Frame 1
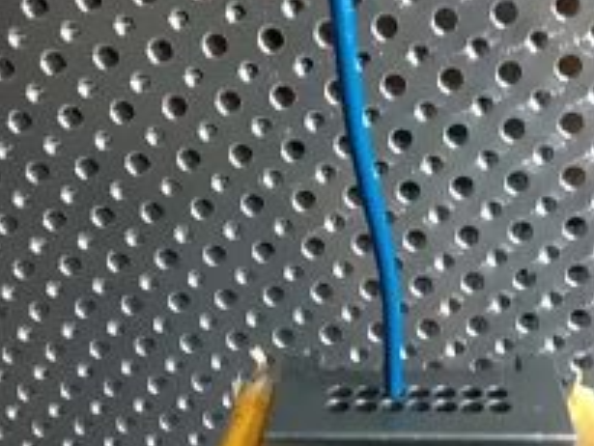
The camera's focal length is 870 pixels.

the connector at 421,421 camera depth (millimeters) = 119
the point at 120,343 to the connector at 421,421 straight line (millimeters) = 276
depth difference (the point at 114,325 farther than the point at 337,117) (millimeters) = 61
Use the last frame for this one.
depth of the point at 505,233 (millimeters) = 320
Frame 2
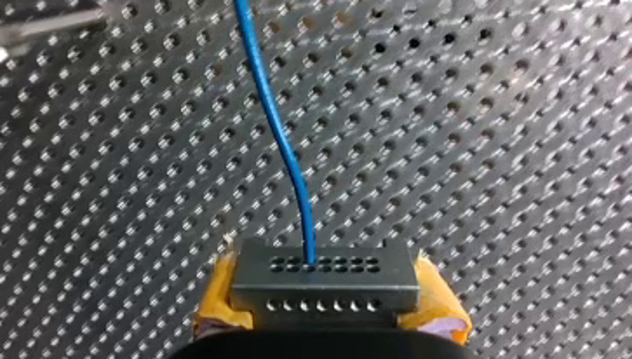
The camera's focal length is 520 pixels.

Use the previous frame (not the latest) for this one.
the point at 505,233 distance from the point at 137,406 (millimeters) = 182
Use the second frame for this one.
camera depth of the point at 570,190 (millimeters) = 336
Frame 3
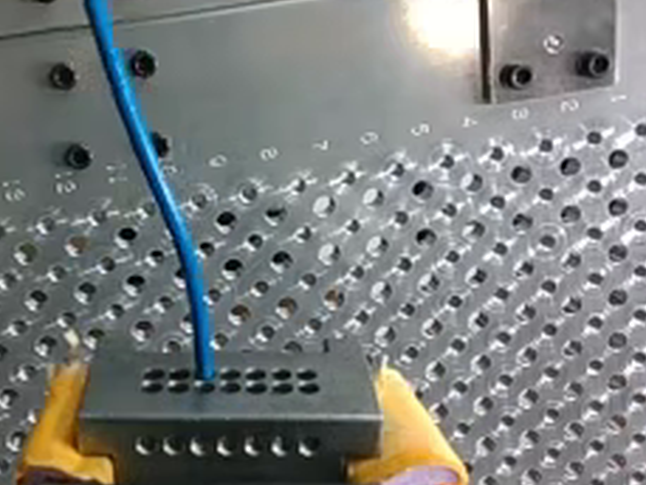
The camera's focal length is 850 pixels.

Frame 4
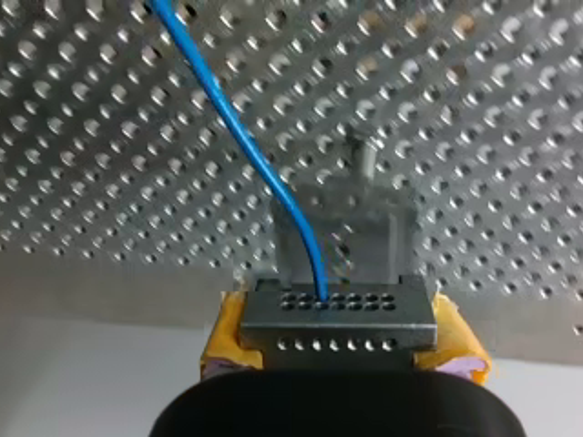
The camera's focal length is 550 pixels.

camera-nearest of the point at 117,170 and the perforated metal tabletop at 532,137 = perforated metal tabletop at 532,137
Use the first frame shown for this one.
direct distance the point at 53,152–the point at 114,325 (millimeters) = 77
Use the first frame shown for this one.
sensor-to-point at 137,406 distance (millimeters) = 393
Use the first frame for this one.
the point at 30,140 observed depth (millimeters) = 346
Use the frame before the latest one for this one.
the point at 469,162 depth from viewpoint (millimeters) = 350
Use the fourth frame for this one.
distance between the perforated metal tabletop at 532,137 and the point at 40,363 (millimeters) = 887
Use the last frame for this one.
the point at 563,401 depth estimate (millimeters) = 820
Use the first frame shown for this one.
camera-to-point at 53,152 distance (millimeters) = 347
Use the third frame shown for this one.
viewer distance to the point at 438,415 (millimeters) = 381
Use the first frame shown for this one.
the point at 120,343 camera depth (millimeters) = 378
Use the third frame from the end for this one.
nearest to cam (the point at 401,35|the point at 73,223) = point at 401,35
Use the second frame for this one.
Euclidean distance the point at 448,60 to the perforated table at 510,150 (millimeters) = 71
